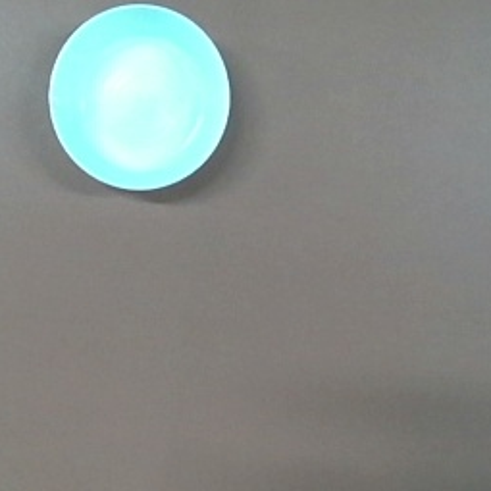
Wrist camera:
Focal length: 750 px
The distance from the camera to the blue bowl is 525 mm.
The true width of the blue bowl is 122 mm.
